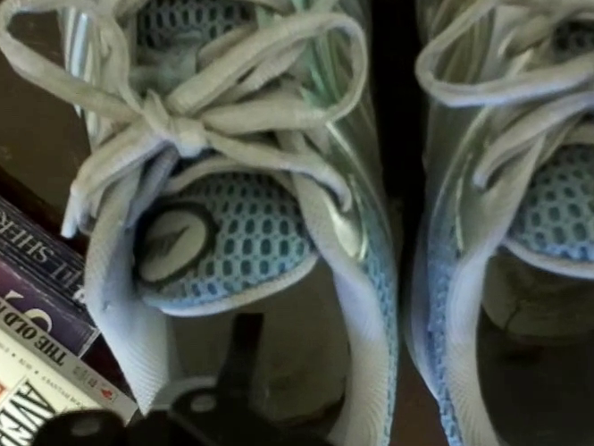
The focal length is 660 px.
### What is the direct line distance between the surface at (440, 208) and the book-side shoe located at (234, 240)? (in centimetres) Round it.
5

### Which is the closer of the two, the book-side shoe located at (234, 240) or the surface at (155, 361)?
book-side shoe located at (234, 240)

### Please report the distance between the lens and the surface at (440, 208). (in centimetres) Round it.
15

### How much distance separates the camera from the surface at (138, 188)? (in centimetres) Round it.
14

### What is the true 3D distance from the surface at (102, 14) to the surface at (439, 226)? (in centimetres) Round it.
9

